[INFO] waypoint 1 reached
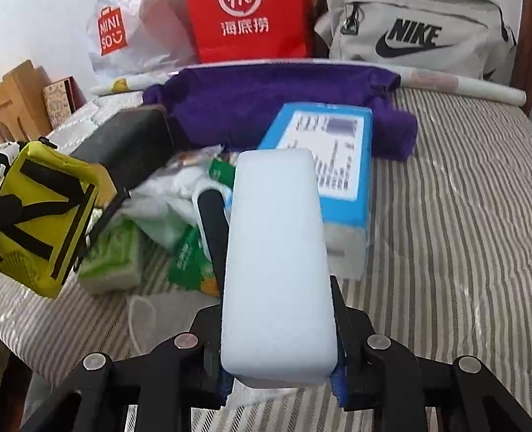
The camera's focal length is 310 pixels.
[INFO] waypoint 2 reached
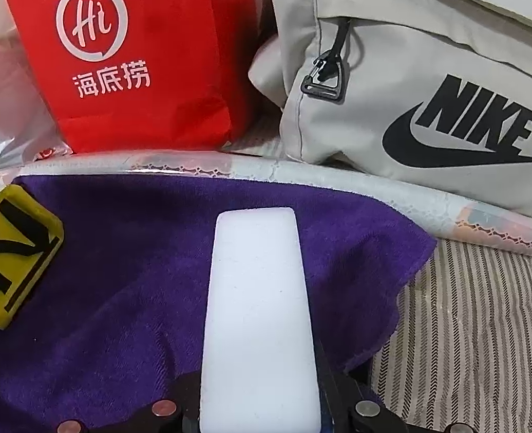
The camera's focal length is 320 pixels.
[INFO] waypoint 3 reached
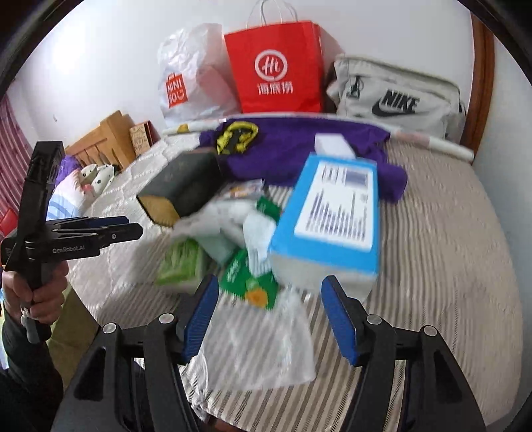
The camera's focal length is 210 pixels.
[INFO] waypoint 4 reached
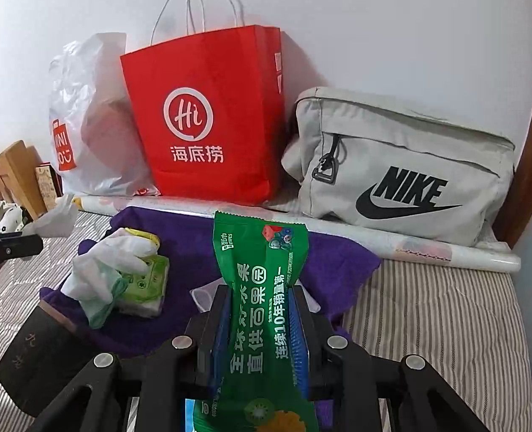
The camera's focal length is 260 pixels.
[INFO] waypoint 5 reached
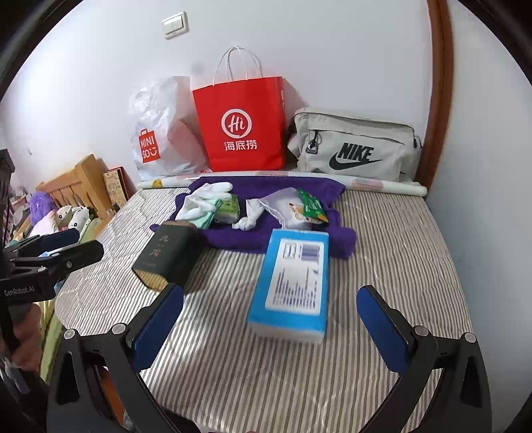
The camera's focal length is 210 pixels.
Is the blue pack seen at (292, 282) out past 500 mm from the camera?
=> no
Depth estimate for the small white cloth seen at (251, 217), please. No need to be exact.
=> about 408 mm
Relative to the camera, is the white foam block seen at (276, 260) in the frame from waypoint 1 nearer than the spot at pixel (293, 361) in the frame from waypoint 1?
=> no
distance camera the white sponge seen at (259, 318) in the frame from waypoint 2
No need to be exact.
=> about 91 mm
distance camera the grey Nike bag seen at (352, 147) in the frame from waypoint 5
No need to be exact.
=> about 450 mm
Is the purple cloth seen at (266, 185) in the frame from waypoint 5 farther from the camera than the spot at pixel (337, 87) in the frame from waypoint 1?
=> yes
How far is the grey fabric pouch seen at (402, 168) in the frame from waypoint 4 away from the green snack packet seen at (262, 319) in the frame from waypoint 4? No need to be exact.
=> about 262 mm
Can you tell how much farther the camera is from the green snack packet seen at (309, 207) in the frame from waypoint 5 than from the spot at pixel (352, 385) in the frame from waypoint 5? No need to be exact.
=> about 196 mm
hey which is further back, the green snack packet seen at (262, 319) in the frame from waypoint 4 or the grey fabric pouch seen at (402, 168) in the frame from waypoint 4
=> the grey fabric pouch
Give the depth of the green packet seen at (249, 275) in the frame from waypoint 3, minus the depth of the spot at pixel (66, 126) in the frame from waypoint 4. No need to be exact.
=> -155 mm
